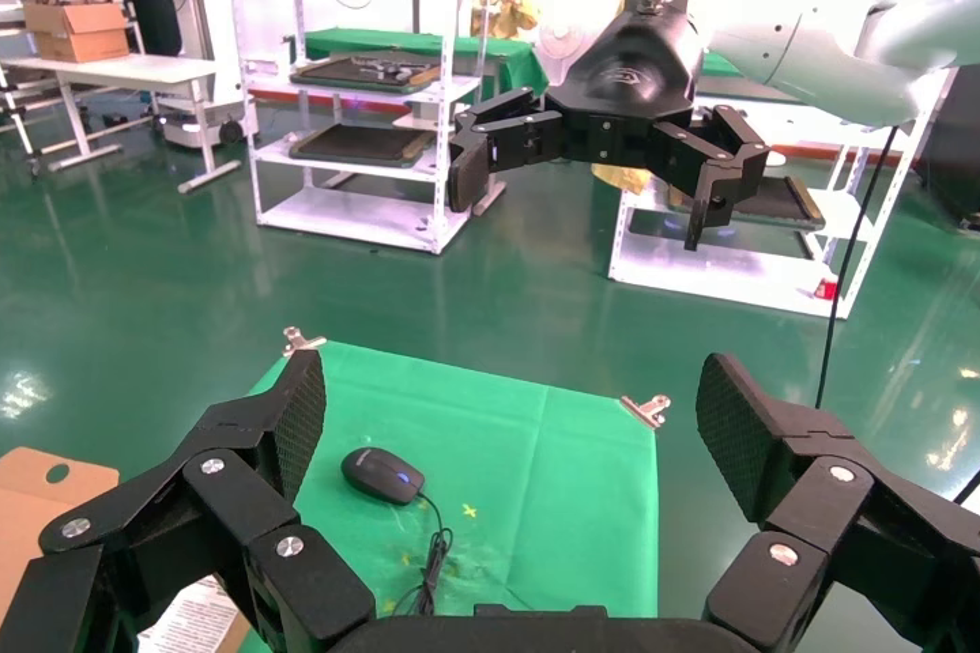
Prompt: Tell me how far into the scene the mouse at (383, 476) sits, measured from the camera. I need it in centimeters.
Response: I'd say 68.1 centimeters.

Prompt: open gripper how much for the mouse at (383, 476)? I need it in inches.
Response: Maybe 2.1 inches.

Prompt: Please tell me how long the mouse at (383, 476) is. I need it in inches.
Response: 3.7 inches.

